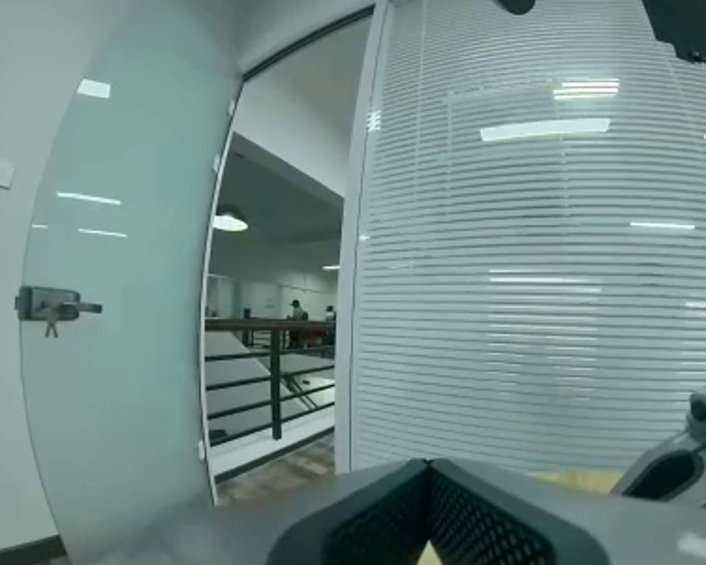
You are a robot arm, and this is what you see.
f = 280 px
**Question:** How far away does point <378, 196> sit from the point where this was shot in centimetres? Digits only.
**Answer:** 81.1

**Question:** Less than 20 cm between the lens and point <521, 314>? Return a boolean.
**Answer:** false

**Question:** Quick check: how far is point <658, 458> from point <168, 209> in centimetres? Digits only.
**Answer:** 149.3

**Question:** Is point <261, 147> more than 400 cm from where the picture was taken? Return a boolean.
**Answer:** false

**Question:** Between point <521, 314> and point <261, 147>, what's the distance in centimetres? Digits only.
**Answer:** 193.4

**Question:** I'm trying to tell which is farther from the camera, point <231, 383> or point <658, 458>.
**Answer:** point <231, 383>

